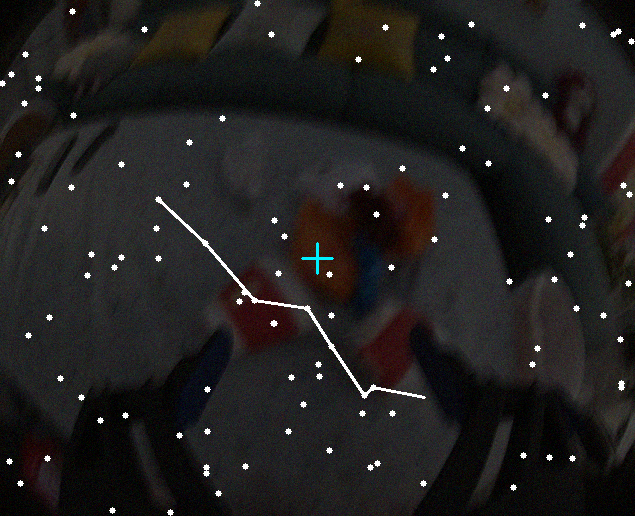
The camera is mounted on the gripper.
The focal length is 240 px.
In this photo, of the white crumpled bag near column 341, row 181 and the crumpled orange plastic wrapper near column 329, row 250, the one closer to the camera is the crumpled orange plastic wrapper.
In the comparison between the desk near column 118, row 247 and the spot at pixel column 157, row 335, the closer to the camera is the spot at pixel column 157, row 335.
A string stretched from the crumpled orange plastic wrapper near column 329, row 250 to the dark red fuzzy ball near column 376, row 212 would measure 6.2 centimeters.
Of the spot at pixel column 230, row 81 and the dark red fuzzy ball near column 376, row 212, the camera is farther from the spot at pixel column 230, row 81.
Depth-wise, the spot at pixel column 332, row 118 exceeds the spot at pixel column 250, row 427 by 53.7 centimeters.
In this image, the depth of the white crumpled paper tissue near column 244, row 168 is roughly 27.7 centimeters.
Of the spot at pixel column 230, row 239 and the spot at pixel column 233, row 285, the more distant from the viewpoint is the spot at pixel column 230, row 239.
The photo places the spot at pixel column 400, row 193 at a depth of 32.7 centimeters.
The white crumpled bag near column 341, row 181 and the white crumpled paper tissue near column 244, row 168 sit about 11.9 centimeters from each other.
